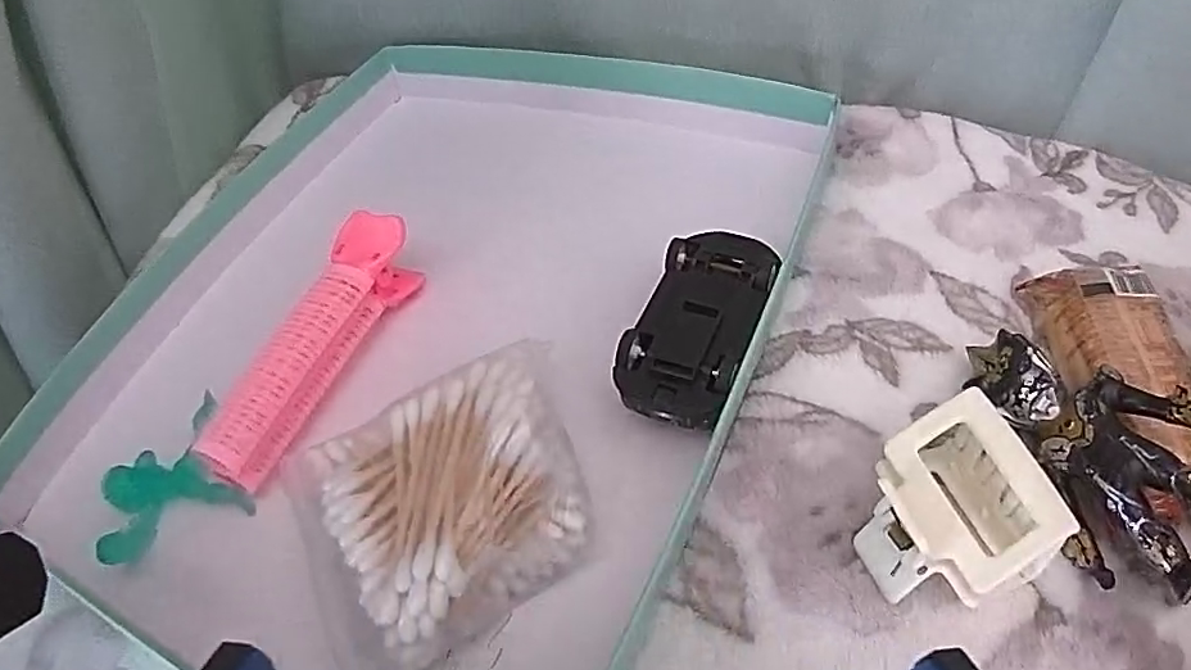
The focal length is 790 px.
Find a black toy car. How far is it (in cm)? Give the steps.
Location: (693, 329)
Edge pixels: (645, 305), (749, 348)
Span in the image = √((749 - 645)² + (348 - 305)²) = 113 px
Real span ≈ 3.4 cm
Depth = focal length · real span / span in the image = 790 · 3.4 / 113 = 23.8 cm
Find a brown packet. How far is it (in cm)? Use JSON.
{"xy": [1097, 316], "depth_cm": 21.8}
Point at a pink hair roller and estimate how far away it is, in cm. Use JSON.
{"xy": [302, 374], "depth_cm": 23.8}
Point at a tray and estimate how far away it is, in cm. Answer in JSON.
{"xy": [674, 534], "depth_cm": 18.1}
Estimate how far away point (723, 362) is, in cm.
21.4
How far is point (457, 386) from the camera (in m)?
0.217
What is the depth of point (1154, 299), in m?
0.217
